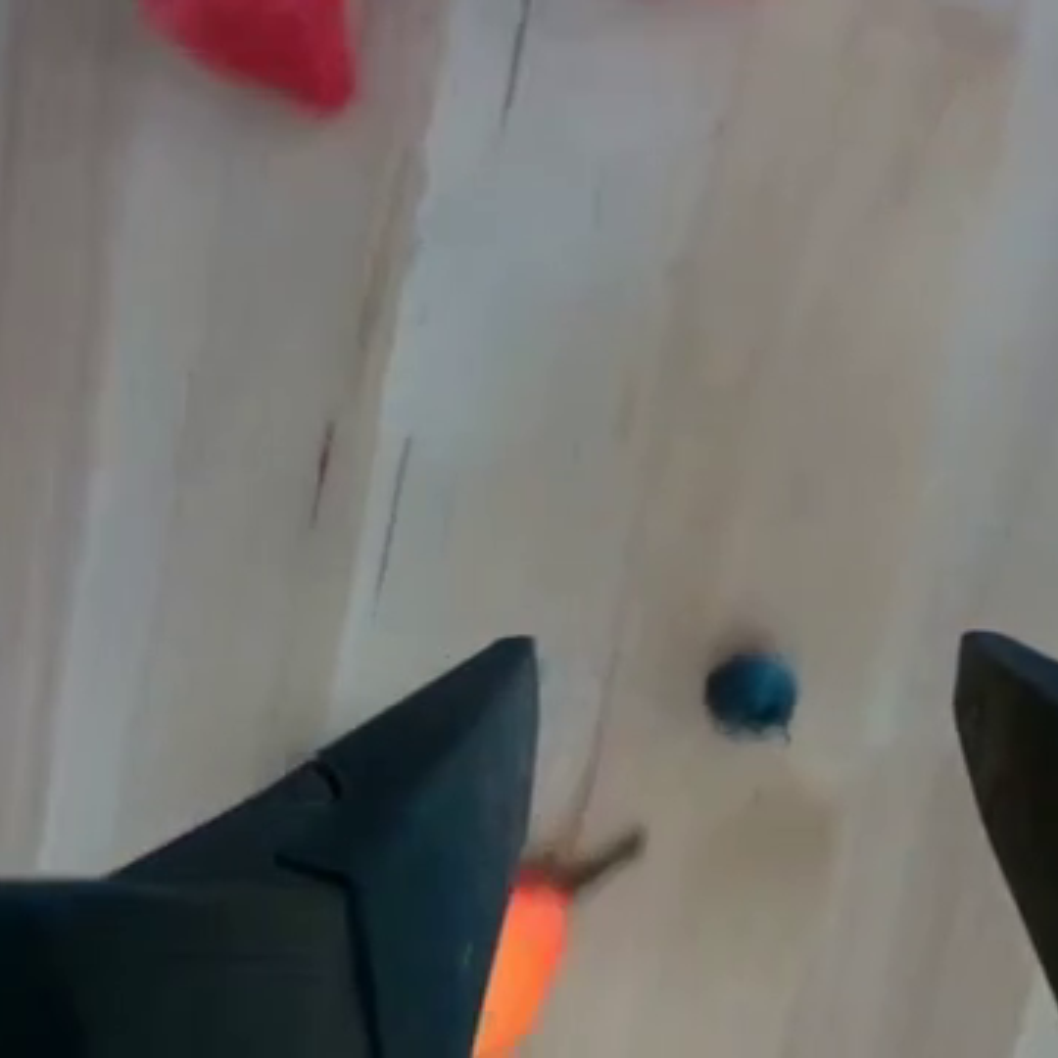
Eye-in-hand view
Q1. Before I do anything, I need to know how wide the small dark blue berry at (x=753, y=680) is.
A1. Roughly 1.6 centimeters

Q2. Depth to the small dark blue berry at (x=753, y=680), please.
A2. Roughly 16.4 centimeters

